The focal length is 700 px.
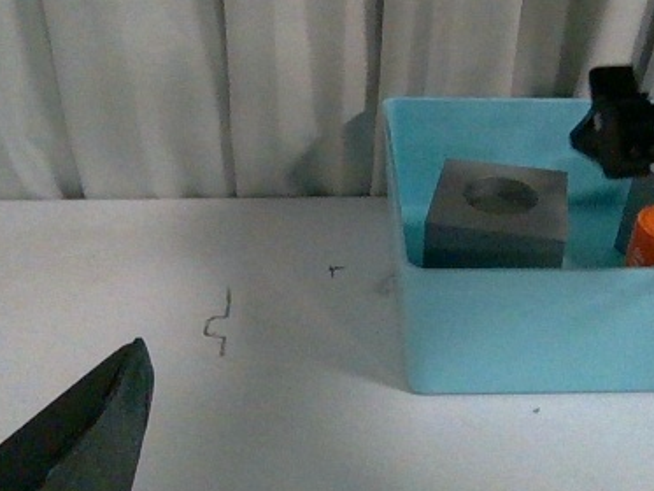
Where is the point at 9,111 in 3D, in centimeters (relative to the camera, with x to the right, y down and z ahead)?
(-26.1, -11.1, 58.0)

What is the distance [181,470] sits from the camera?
402 mm

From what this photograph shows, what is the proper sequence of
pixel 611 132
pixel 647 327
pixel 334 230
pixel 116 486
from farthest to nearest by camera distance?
pixel 334 230 > pixel 647 327 > pixel 611 132 > pixel 116 486

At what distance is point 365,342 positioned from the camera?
19.01 inches

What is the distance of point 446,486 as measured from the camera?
388 mm

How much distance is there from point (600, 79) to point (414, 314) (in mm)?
169

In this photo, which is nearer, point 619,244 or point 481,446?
point 481,446

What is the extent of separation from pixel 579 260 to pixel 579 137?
0.17 metres

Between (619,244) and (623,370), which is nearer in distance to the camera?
(623,370)

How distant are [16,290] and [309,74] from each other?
27.7cm

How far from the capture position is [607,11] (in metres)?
0.52

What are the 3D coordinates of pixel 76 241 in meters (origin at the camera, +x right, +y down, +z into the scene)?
(-0.206, -0.004, 0.586)

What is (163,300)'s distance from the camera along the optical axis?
0.52 m

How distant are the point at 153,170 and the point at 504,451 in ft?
1.25

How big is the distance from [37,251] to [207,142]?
163 mm

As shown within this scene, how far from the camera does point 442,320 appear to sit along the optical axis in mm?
396

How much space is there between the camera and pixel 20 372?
46.7cm

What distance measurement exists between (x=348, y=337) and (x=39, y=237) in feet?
0.92

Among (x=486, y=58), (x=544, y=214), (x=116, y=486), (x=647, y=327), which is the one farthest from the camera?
(x=486, y=58)

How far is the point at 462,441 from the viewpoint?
1.356ft

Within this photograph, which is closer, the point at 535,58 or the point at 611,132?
the point at 611,132

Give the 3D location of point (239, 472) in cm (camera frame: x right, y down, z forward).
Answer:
(-4.8, 12.6, 39.9)

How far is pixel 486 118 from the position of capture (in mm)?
567
